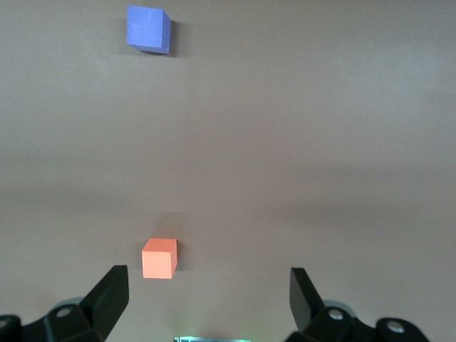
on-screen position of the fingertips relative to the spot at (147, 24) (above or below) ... below
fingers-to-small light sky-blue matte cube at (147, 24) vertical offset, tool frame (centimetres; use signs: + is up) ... 27.2
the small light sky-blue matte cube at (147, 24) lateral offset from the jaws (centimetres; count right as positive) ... -12.4
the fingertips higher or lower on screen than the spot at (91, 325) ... higher
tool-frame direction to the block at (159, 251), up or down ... down
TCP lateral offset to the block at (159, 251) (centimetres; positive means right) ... -13.2
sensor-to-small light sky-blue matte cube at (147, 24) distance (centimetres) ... 46.2
